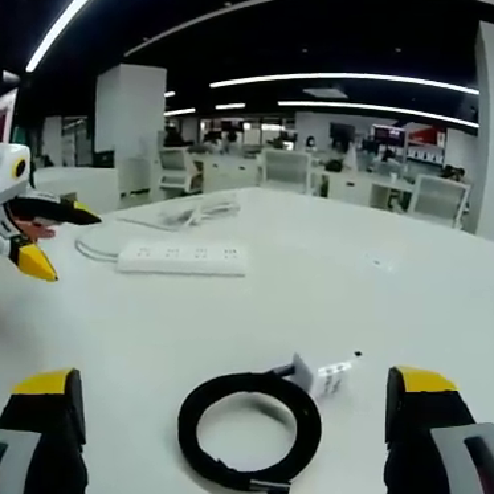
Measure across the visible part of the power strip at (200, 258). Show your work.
Actual span ≈ 20.5 cm
Endpoints: (120, 255), (247, 260)
Span in pixels = √((247 - 120)² + (260 - 255)²) = 127 px
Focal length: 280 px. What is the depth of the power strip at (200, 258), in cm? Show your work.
Depth = focal length × actual span / span in pixels = 280 × 20.5 / 127 = 45.2 cm
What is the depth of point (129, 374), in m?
0.230
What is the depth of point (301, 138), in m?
5.055
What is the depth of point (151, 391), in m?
0.214
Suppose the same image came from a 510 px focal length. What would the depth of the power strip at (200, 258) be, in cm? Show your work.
Depth = focal length × actual span / span in pixels = 510 × 20.5 / 127 = 82.3 cm
